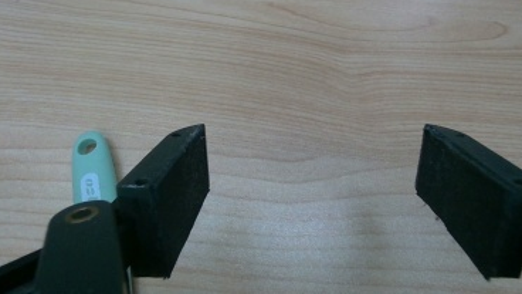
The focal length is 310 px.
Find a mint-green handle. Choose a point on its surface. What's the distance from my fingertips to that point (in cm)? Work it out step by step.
Where the fingertips would meet: at (311, 147), depth ≈ 11.2 cm
Mint-green handle: at (94, 176), depth ≈ 12.5 cm
Forward = object depth - fingertip depth = 12.5 - 11.2 = 1.3 cm
Right of the fingertips ≈ -8.8 cm
Down from the fingertips ≈ 1.3 cm
Total distance = sqrt(forward^2 + right^2 + down^2) = sqrt(1.3^2 + (-8.8)^2 + 1.3^2) = 9.0 cm
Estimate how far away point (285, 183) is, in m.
0.133
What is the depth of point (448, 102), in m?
0.153
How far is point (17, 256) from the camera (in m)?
0.118
